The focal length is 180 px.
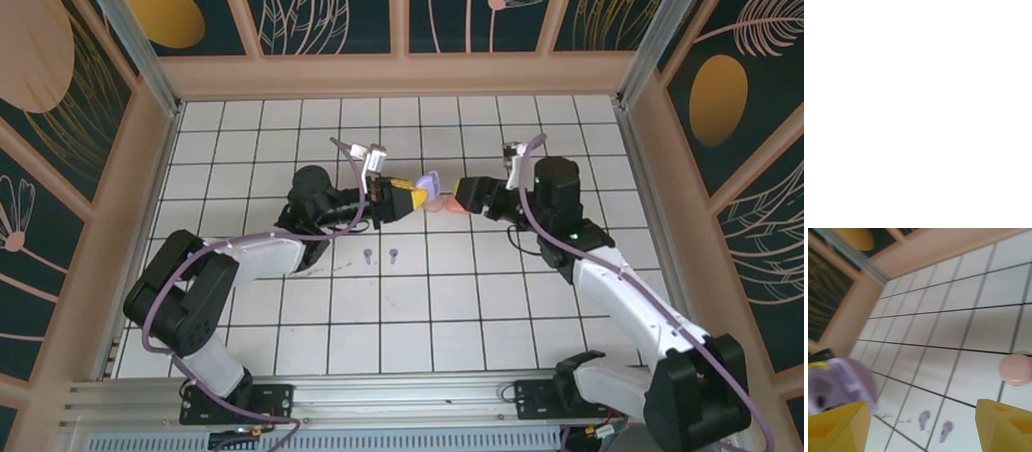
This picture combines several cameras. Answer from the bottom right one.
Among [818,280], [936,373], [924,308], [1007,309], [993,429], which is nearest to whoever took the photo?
[993,429]

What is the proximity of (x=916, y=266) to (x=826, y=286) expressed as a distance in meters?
0.37

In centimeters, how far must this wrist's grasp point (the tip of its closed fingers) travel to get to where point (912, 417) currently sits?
31.1

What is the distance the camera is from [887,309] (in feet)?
2.30

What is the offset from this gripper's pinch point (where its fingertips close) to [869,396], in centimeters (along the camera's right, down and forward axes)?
(-3.4, 0.2, 2.8)

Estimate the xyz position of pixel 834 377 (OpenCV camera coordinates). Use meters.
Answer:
(-0.057, 0.025, 0.121)

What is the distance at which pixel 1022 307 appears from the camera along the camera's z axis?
1.087 feet

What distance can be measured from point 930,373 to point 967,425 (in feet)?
0.44

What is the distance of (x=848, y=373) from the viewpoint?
0.387ft

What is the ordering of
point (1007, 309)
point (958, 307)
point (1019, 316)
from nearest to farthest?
point (1019, 316) < point (1007, 309) < point (958, 307)

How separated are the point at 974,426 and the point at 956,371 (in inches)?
4.18

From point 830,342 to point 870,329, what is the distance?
0.18m

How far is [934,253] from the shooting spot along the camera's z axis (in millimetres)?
627

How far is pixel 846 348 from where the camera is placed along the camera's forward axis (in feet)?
2.58

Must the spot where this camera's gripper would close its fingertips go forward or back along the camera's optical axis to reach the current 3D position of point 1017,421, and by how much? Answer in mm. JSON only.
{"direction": "back", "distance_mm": 24}

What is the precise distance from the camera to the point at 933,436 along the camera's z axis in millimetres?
327

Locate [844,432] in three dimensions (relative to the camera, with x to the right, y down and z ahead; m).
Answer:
(-0.027, 0.033, 0.064)

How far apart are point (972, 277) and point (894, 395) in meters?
0.35

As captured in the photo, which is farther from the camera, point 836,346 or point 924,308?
point 836,346

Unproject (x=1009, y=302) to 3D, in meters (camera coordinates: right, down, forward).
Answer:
(0.173, -0.074, 0.357)

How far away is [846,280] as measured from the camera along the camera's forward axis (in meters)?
0.78

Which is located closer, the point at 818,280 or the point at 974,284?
the point at 974,284

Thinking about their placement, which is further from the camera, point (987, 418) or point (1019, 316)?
point (1019, 316)

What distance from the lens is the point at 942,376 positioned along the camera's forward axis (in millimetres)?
378

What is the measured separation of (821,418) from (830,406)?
4.4cm

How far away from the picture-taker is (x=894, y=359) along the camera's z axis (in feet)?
1.69

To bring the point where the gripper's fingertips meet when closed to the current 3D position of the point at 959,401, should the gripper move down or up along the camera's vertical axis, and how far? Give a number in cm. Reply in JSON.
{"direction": "down", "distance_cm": 7.4}
